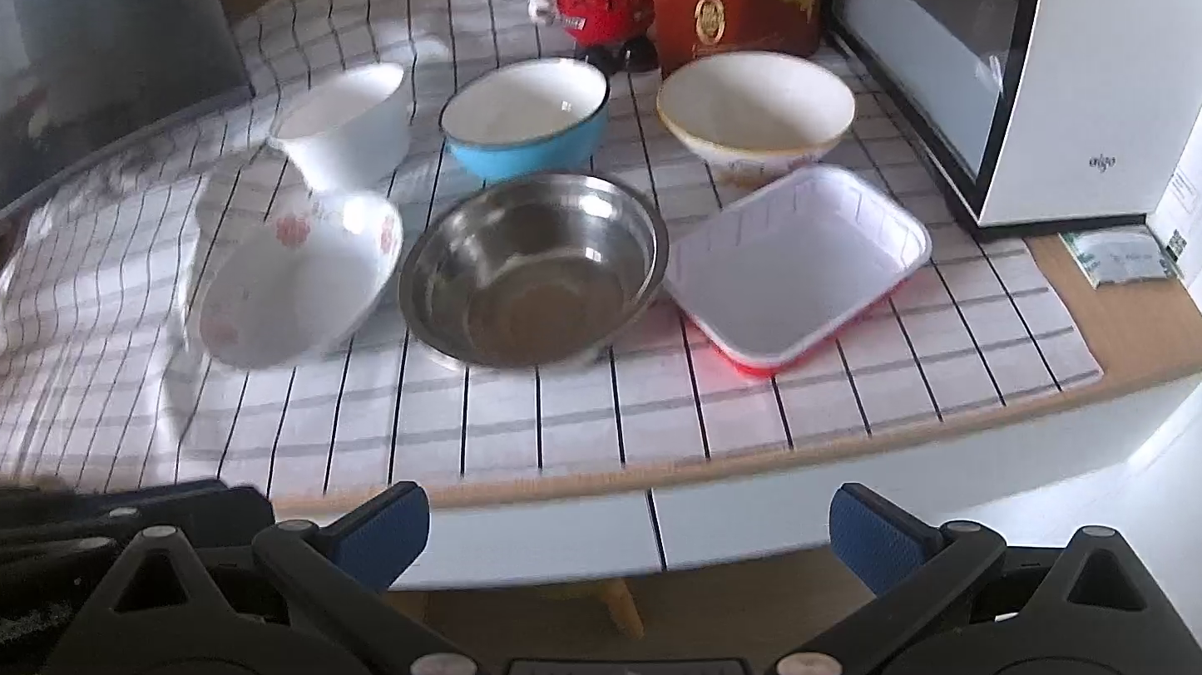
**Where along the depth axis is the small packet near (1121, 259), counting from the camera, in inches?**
Roughly 14.6 inches.

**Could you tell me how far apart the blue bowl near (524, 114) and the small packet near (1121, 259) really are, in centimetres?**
Roughly 52.7 centimetres.

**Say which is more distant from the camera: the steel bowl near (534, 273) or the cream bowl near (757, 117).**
The cream bowl.

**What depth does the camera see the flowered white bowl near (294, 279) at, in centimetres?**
Roughly 47.6 centimetres.

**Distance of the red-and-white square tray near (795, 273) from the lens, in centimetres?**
Roughly 41.4 centimetres.

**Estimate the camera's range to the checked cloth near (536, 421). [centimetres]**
Roughly 37.1 centimetres.

